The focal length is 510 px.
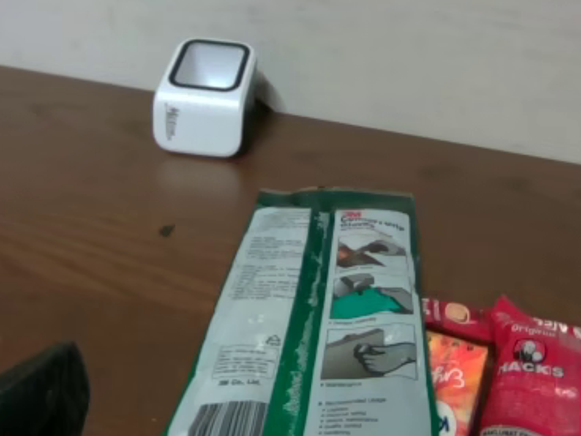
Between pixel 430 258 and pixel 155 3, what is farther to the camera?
pixel 155 3

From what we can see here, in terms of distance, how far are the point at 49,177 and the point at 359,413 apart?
35.8cm

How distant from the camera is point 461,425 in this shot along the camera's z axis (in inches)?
9.66

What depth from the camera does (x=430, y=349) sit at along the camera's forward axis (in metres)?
0.29

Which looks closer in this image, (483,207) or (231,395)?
(231,395)

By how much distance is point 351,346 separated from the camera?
11.34 inches

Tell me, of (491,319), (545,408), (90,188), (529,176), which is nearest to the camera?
(545,408)

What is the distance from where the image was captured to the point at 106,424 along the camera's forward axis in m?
0.28

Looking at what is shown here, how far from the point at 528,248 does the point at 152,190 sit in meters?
0.33

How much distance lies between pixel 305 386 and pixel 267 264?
0.11 meters

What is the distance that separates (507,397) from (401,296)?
0.276 ft

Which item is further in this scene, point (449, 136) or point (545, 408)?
point (449, 136)

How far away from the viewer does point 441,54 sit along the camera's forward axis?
1.807 ft

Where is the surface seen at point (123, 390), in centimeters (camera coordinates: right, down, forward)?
(-9.0, 9.4, 29.3)

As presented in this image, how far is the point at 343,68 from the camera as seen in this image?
0.59m

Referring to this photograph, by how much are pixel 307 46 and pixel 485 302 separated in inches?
14.39

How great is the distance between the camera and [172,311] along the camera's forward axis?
1.129ft

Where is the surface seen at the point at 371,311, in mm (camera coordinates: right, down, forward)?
(50, 56, 308)

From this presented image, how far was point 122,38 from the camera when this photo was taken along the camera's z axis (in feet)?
2.12

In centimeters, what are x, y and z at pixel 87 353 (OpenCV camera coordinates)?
(-11.7, 7.8, 31.3)

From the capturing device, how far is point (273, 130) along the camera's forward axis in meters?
0.59

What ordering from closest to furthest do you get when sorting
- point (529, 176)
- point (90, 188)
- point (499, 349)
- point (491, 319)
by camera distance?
point (499, 349) < point (491, 319) < point (90, 188) < point (529, 176)

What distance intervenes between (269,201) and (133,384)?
0.20 m
